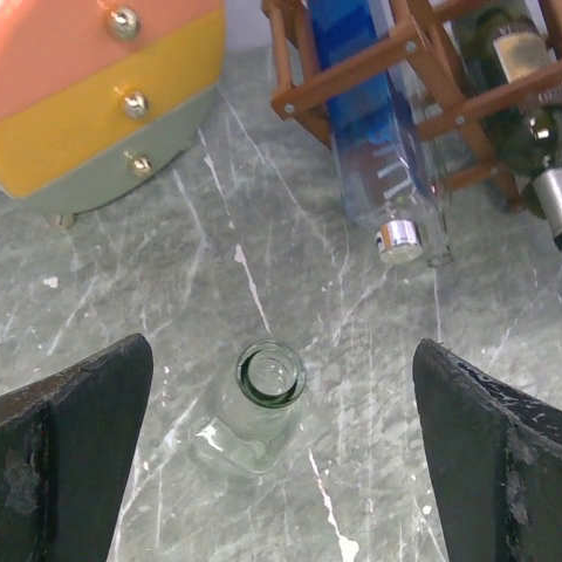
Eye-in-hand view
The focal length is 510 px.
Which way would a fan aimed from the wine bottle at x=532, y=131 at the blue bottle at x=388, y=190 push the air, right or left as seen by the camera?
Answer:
left
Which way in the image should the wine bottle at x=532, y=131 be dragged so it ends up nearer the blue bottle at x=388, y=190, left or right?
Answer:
left
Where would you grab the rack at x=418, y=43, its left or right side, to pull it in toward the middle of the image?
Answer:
left
